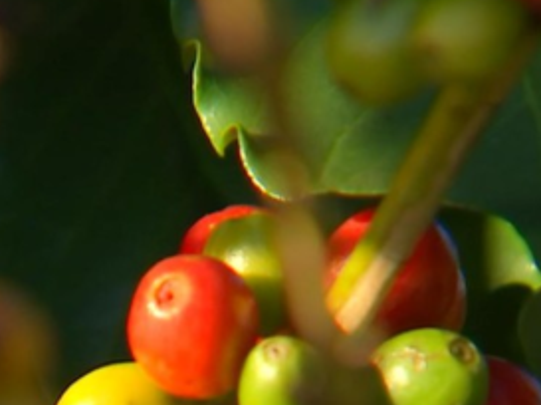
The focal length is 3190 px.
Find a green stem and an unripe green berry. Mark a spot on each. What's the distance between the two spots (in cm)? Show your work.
Green stem: pixel (417, 193), depth ≈ 28.7 cm
Unripe green berry: pixel (429, 390), depth ≈ 30.1 cm
Gap in the image plane ≈ 1.8 cm
Depth gap = 30.1 − 28.7 = 1.4 cm
Straight-line distance = √(gap in the image plane² + depth gap²) = √(1.8² + 1.4²) = 2.3 cm
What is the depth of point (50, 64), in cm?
38.2
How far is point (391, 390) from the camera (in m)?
0.303
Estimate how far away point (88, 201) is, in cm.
38.0
